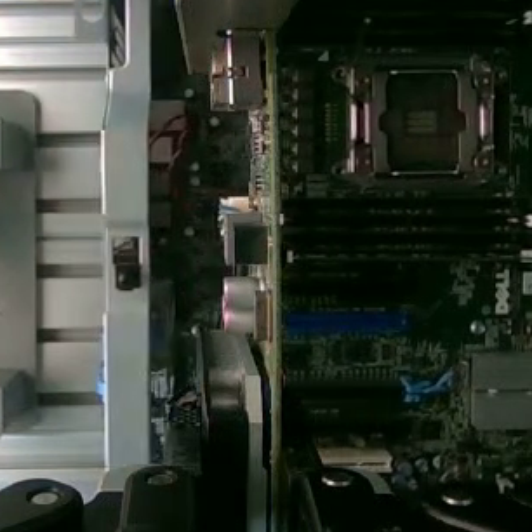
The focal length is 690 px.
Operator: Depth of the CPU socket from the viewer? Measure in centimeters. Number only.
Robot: 39.7
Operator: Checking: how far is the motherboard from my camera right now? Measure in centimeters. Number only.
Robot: 39.6
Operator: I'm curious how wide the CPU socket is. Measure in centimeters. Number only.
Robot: 8.3
